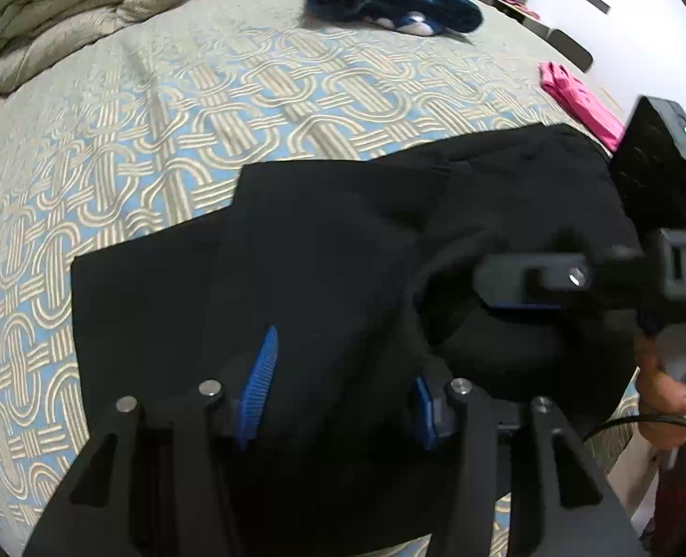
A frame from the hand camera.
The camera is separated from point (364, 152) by 0.21 meters.
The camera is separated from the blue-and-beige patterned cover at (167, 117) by 0.21 meters.
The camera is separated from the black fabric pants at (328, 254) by 0.16 meters.
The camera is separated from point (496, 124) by 0.25 meters.
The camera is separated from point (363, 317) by 0.15 meters.
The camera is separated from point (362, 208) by 0.17 meters.
